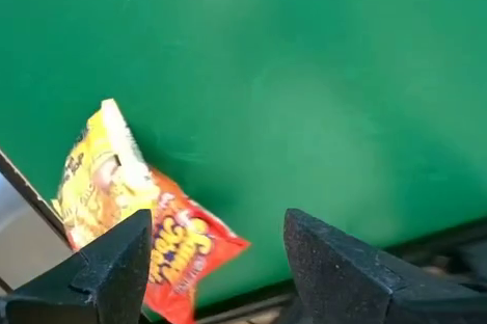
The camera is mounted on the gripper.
Along the approach direction, how far must the gripper still advance to reach the yellow packet @ <107, 188>?
[a] 13.3 inches
[b] 6.2 inches
[c] 28.3 inches
[b]
If the gripper were to line up with the yellow packet @ <107, 188>, would it shift left or right?
[a] left
[b] right
[a]
